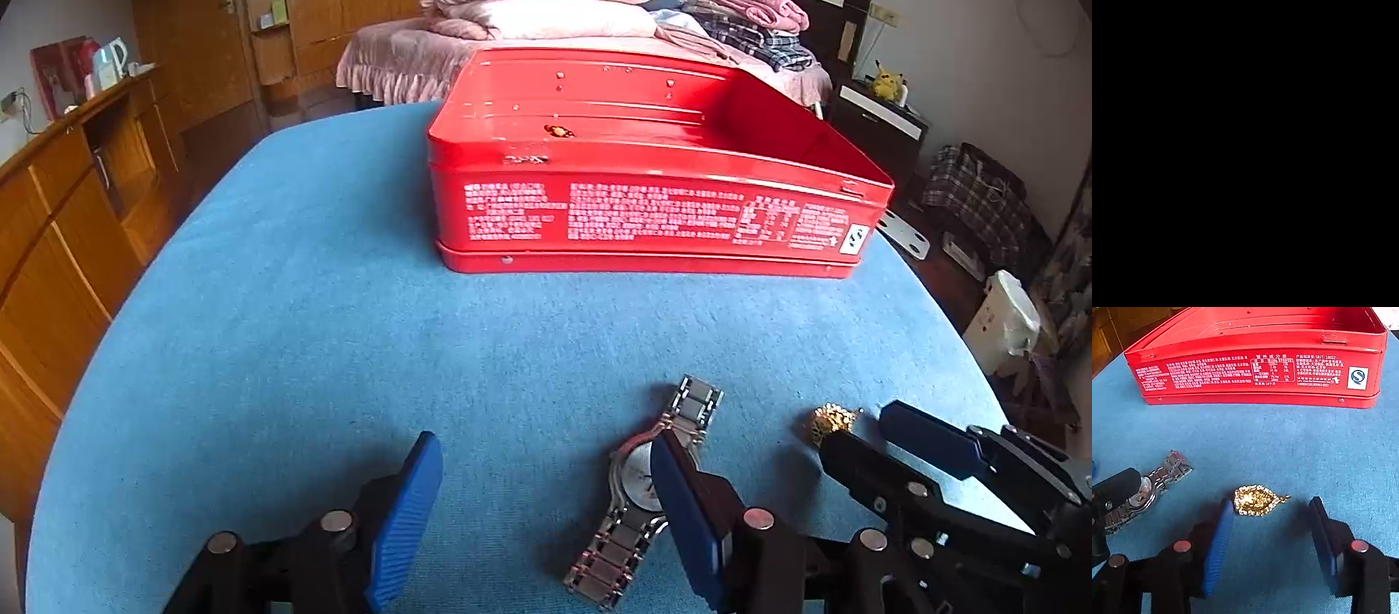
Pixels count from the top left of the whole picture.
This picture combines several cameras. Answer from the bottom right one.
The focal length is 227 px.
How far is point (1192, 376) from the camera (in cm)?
18.5
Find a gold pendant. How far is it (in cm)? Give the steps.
Pixel: (1257, 499)
Endpoints: (1233, 498), (1283, 503)
Apparent size = sqrt((1283 - 1233)**2 + (503 - 498)**2) = 50 px
True size ~ 2.9 cm
Distance = focal length * true size / apparent size = 227 * 2.9 / 50 = 13.2 cm
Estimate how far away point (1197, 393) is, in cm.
19.8
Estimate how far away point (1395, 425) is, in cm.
16.0
